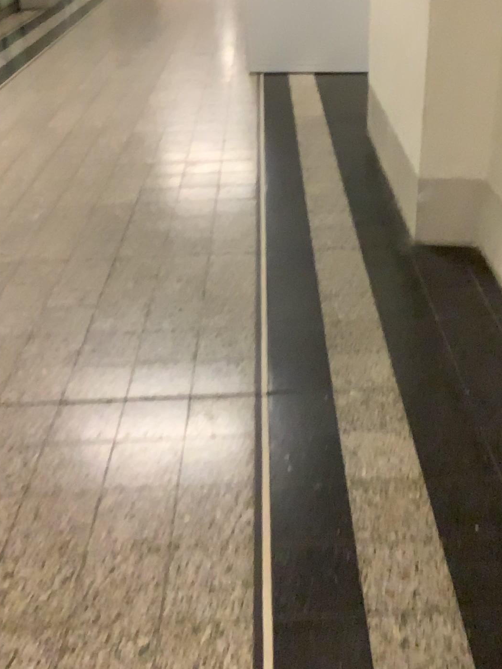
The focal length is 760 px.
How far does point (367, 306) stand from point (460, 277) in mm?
439

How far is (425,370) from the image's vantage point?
243cm

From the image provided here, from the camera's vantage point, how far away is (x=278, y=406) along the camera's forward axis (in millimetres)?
2316

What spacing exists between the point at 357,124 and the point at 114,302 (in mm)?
2456

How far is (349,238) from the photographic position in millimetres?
3274

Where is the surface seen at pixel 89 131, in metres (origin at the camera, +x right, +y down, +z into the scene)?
(-1.06, -1.33, 4.93)

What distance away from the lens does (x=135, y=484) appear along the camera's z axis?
6.76ft

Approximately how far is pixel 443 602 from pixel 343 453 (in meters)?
0.53

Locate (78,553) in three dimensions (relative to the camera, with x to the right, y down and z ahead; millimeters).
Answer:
(-412, 521, 1880)

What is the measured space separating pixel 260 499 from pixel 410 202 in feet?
5.68

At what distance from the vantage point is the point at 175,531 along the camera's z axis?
1.92 m

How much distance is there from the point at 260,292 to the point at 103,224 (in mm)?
1057

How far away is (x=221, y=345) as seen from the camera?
262cm

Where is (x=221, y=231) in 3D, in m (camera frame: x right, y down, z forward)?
(-0.13, -0.47, 3.44)

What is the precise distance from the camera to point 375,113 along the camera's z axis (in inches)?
156

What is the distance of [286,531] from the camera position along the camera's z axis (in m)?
1.90

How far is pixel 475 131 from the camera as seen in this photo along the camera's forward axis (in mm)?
2899

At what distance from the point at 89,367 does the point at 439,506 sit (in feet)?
4.04
